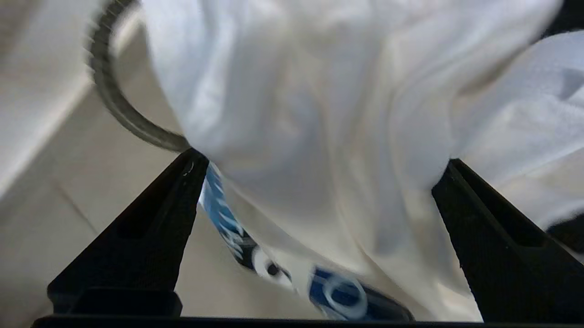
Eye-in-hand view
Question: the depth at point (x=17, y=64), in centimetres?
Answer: It's 40.2 cm away.

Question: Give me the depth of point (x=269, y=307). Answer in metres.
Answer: About 0.641 m from the camera.

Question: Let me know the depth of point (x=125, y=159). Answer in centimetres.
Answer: Approximately 63.6 cm.

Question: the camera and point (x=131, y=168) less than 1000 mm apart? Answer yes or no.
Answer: Yes.

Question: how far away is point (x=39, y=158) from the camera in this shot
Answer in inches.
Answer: Somewhere near 23.7 in.

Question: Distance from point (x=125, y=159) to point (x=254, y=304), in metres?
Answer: roughly 0.422 m

